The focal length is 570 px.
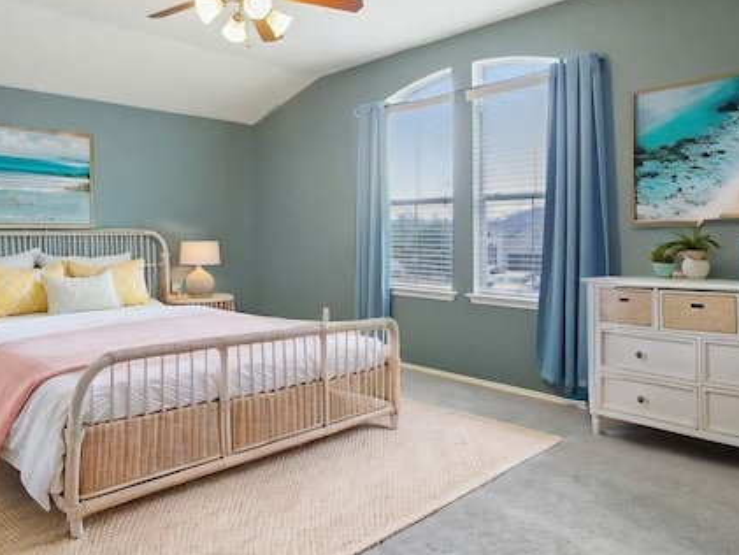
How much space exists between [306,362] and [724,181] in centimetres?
259

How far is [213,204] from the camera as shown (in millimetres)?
6166

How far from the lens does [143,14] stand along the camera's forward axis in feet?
13.2

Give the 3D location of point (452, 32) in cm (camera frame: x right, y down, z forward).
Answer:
(66, -199, 457)

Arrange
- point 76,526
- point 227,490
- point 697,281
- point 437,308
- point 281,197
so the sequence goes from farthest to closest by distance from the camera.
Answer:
point 281,197 > point 437,308 > point 697,281 > point 227,490 > point 76,526

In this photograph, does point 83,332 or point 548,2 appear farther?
point 548,2

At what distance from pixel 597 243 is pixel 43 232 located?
4.51 m

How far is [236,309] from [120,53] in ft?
9.62

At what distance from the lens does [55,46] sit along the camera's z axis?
4291mm

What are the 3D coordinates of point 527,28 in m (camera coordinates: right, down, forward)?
(1.16, -1.83, 4.20)

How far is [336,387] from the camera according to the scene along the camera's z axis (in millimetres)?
3243

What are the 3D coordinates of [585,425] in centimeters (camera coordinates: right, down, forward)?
(132, 91, 370)

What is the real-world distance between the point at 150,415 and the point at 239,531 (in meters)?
0.62

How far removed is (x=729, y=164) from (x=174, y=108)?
4.79 m

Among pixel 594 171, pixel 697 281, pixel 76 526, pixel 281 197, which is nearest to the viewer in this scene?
pixel 76 526

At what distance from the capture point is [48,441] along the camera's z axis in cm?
224

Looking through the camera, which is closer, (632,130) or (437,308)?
(632,130)

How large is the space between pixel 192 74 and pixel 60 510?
4101 mm

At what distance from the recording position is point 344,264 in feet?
18.4

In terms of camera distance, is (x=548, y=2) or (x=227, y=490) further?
(x=548, y=2)

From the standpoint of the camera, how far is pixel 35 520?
7.67ft

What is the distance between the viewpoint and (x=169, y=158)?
18.9 feet

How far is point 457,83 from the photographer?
464 cm
